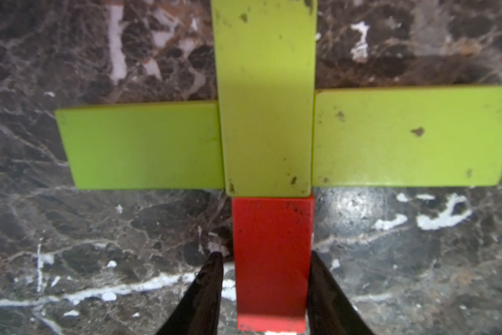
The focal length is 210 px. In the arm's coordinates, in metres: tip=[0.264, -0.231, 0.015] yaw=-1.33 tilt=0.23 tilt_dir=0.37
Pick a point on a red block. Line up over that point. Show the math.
Red block: pixel (272, 227)
Spot straight below the gripper: (262, 262)
Gap right in the image ≈ 0.004 m
Gap up in the image ≈ 0.027 m
Image right, in the arm's axes = (cos(yaw), sin(yaw)) = (cos(-1.33), sin(-1.33)) = (0.238, -0.971)
Image up, in the arm's axes = (-sin(yaw), cos(yaw)) = (0.971, 0.238)
Move = gap right × image right + gap up × image up = 0.004 × (0.238, -0.971) + 0.027 × (0.971, 0.238) = (0.027, 0.003) m
Goal = tip + move = (0.264, -0.231) + (0.027, 0.003) = (0.291, -0.228) m
Length of the move = √(0.027² + 0.003²) = 0.027 m
Already lined up (within 0.02 m)? 0.027 ≥ 0.02, so no
